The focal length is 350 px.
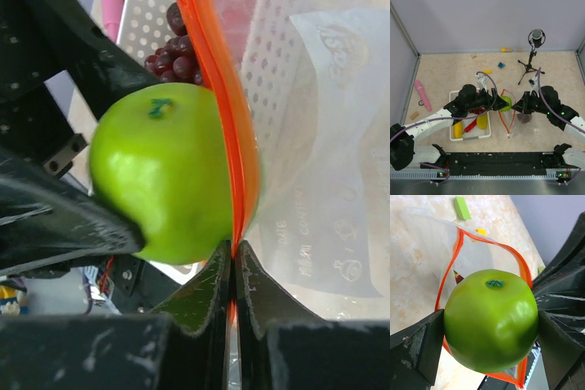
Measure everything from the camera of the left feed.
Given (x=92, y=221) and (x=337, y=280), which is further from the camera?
(x=337, y=280)

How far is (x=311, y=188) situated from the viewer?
12.57 inches

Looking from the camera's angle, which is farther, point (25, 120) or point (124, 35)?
point (124, 35)

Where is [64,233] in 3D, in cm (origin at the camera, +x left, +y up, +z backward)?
(5.0, -1.5, -14.3)

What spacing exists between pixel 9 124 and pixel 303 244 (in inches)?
9.89

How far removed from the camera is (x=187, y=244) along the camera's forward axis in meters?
0.138

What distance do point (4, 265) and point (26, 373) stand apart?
0.143 m

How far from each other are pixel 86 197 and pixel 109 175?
12mm

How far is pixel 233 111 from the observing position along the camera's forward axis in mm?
123

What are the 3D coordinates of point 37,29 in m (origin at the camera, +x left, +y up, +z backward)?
(0.080, 0.085, -0.192)

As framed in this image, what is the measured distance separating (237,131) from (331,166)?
0.212 meters

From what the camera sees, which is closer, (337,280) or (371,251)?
(371,251)

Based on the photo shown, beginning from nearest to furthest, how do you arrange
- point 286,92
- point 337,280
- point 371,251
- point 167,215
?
1. point 167,215
2. point 371,251
3. point 337,280
4. point 286,92

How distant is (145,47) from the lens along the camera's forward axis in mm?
447

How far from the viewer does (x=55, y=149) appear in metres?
0.210

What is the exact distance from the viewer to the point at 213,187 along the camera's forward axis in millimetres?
133

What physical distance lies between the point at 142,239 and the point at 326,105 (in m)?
0.246

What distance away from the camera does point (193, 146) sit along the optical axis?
131 millimetres

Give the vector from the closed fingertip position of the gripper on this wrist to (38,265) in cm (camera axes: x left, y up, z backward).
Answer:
(8.1, -0.8, -0.8)

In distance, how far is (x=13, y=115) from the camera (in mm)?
187

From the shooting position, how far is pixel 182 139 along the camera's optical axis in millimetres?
131

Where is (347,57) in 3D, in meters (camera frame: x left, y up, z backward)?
(-0.136, 0.123, -0.297)

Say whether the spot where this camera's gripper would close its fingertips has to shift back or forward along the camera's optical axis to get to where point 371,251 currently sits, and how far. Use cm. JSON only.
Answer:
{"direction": "forward", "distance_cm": 12.8}

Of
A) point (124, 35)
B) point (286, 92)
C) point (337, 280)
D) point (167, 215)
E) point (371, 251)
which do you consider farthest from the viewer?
point (124, 35)

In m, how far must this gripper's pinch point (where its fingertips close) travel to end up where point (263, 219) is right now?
0.219

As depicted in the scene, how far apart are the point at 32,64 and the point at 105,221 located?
0.352 ft

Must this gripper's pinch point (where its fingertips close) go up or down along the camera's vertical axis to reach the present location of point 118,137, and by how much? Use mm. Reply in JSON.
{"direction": "up", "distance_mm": 43}
